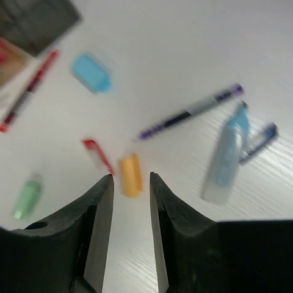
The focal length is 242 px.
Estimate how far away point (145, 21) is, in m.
0.267
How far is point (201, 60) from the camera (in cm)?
25.6
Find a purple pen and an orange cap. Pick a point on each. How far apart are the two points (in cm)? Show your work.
Purple pen: at (190, 111), depth ≈ 25.2 cm
Orange cap: at (131, 176), depth ≈ 24.2 cm
Gap across the image ≈ 9.1 cm
Depth gap = 25.2 − 24.2 = 1.0 cm
Distance = √(gap across the image² + depth gap²) = √(9.1² + 1.0²) = 9.2 cm
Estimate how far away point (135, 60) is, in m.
0.266
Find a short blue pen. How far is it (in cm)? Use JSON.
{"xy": [257, 143], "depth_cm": 24.1}
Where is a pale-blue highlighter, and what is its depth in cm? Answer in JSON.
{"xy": [224, 157], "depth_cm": 24.0}
